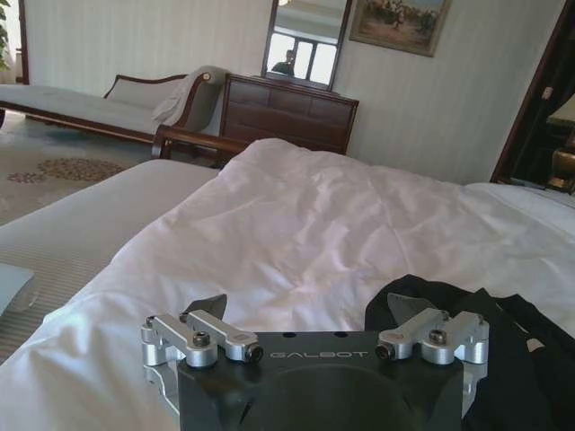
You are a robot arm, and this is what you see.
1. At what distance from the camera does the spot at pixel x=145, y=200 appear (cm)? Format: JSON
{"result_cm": 115.7}
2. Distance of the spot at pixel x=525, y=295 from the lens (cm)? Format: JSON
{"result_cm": 66.0}
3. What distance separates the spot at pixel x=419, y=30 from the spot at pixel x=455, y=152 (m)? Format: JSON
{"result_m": 1.199}
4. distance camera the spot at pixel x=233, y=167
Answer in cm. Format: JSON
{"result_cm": 103.5}
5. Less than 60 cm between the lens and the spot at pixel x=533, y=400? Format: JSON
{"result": true}
